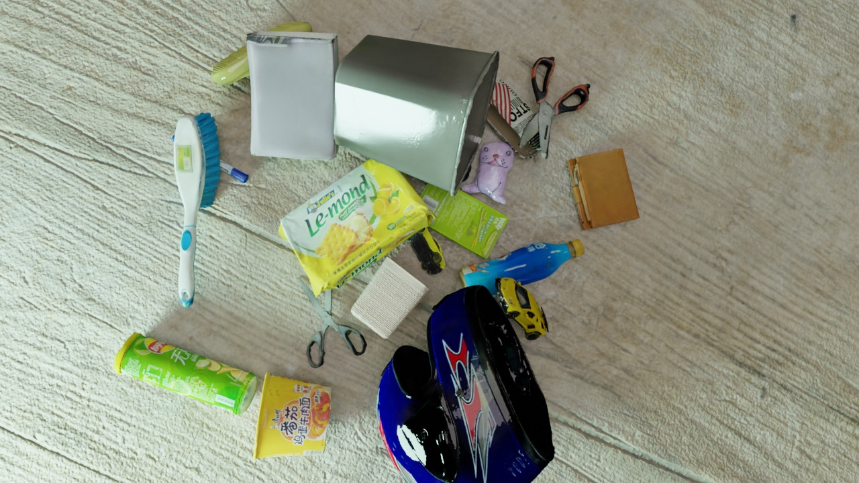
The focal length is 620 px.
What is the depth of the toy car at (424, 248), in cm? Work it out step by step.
Edge pixels: (418, 232), (438, 273)
Real size ≈ 8.0 cm
Apparent size = √((438 − 418)² + (273 − 232)²) = 46 px
Depth = focal length × real size / apparent size = 620 × 8.0 / 46 = 107.8 cm
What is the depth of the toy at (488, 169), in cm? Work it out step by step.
Edge pixels: (502, 142), (484, 194)
Real size ≈ 9.7 cm
Apparent size = √((502 − 484)² + (194 − 142)²) = 55 px
Depth = focal length × real size / apparent size = 620 × 9.7 / 55 = 109.3 cm
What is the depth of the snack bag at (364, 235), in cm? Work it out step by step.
Edge pixels: (298, 261), (411, 185)
Real size ≈ 22.7 cm
Apparent size = √((411 − 298)² + (261 − 185)²) = 136 px
Depth = focal length × real size / apparent size = 620 × 22.7 / 136 = 103.5 cm
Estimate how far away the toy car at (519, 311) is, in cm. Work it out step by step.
Edge pixels: (498, 277), (541, 336)
Real size ≈ 12.1 cm
Apparent size = √((541 − 498)² + (336 − 277)²) = 73 px
Depth = focal length × real size / apparent size = 620 × 12.1 / 73 = 102.8 cm
